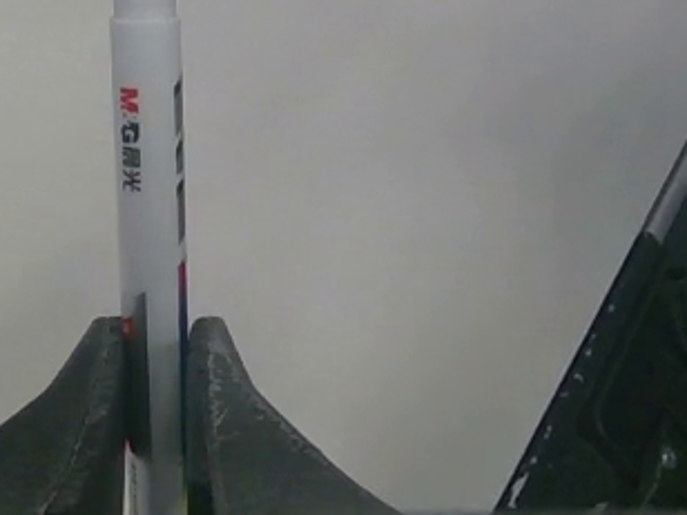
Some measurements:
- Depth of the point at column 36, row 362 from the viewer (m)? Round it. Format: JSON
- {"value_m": 0.26}
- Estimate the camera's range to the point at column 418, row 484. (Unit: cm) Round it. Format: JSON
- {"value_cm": 33}
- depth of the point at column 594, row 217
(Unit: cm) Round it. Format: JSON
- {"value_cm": 45}
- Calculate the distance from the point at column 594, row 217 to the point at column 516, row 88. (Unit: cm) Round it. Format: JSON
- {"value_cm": 8}
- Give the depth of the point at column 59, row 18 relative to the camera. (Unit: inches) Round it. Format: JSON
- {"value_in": 12}
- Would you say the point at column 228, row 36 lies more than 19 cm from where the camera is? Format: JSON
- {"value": true}
